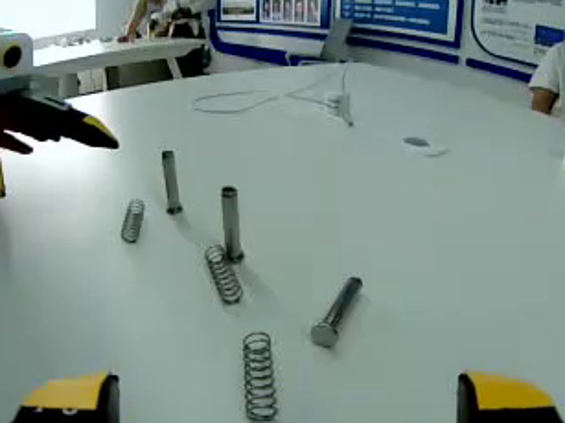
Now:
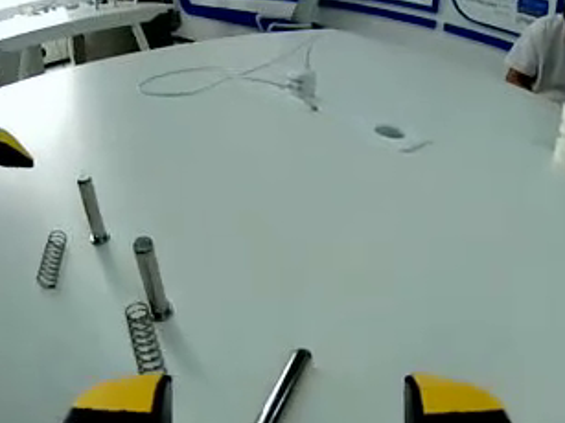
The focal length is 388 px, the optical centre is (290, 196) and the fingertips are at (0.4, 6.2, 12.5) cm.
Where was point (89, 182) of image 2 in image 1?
[171, 155]
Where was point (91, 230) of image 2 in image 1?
[167, 201]
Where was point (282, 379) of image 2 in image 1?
[341, 294]
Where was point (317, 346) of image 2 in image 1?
[365, 280]
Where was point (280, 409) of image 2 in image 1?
[341, 314]
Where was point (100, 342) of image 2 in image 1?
[181, 279]
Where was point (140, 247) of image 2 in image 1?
[227, 191]
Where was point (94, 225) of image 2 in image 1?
[171, 195]
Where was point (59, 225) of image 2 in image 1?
[137, 196]
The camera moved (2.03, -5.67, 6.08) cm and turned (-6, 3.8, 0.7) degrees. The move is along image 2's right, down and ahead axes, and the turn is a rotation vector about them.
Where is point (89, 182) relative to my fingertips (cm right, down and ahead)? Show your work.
Match in image 1: (171, 155)
Lens distortion: large, but it mostly cancels out here
With the camera's turn undone = (171, 155) rotated by (6, -3.8, -0.7) degrees = (139, 114)
Parallax in y = 114 - 182 = -68 px
Pixels from centre = 114 - 196 = -82 px
Depth = (focal length * move down - pixels from centre * move ahead) / parallax = (388 * (-5.67) - (-82) * 6.08) / (-68) = (-2199.96 - (-498.56)) / (-68) = -1701.4 / (-68) = 25.0 cm
Right of the camera: about -14.3 cm
Down from the camera: about -1.0 cm
Offset = (right, down, depth) - fingertips = (-14.3, -1.0, 25.0) - (0.4, 6.2, 12.5) = (-14.7, -7.2, 12.5) cm
Is that point where the fingertips would close? no
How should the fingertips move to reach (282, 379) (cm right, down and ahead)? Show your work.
Match in image 1: (341, 294)
Lens distortion: too large to triangulate
Estimated depth: about 18.5 cm
Right of the camera: about -0.4 cm
Down from the camera: about 9.5 cm
Offset = (right, down, depth) - fingertips = (-0.4, 9.5, 18.5) - (0.4, 6.2, 12.5) = (-0.8, 3.3, 6.0) cm
Is that point where the fingertips would close? no
